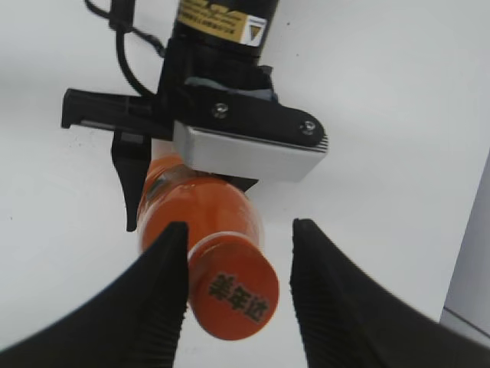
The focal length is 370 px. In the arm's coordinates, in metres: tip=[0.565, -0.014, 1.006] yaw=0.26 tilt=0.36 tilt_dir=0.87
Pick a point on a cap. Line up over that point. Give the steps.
Cap: pixel (233, 297)
Spot straight below the gripper: (242, 248)
Gap right in the image ≈ -0.004 m
Gap up in the image ≈ -0.014 m
Image right, in the arm's axes = (cos(yaw), sin(yaw)) = (cos(0.26), sin(0.26)) = (0.966, 0.257)
Image up, in the arm's axes = (-sin(yaw), cos(yaw)) = (-0.257, 0.966)
Move = gap right * image right + gap up * image up = -0.004 * (0.966, 0.257) + (-0.014) * (-0.257, 0.966) = (0.000, -0.015) m
Goal = tip + move = (0.565, -0.014) + (0.000, -0.015) = (0.565, -0.029) m
Distance to move = sqrt(0.000^2 + (-0.015)^2) = 0.015 m
Already lined up (within 0.02 m)? 0.015 < 0.02, so yes
